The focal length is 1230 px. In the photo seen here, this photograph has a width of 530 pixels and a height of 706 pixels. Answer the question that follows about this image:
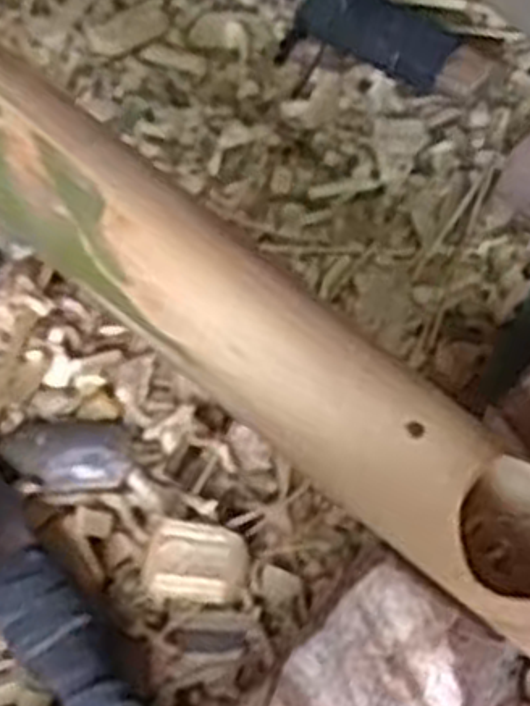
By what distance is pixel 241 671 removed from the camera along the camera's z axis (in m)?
0.544

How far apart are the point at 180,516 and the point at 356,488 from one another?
0.368 ft

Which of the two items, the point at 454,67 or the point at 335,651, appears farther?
the point at 454,67

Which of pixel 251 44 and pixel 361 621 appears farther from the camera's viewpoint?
pixel 251 44

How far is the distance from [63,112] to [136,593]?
0.215 metres

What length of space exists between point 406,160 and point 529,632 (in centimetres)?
29.8

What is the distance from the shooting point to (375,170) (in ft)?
2.229

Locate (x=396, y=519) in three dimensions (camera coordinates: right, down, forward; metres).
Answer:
(0.054, 0.067, 0.497)

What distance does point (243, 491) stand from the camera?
58.6cm

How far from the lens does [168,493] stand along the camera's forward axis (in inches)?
22.94

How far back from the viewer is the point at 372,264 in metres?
0.652

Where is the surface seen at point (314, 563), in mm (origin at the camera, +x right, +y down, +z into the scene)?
(23, 97, 568)

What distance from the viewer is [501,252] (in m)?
0.657

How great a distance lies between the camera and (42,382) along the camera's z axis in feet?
2.009

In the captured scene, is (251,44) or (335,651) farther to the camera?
(251,44)

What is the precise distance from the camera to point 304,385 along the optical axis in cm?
49.4

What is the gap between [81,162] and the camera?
0.527 meters

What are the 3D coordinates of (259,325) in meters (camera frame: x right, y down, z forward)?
(-0.002, -0.011, 0.500)

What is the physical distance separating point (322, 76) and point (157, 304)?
0.849ft

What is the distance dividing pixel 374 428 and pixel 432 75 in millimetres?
289
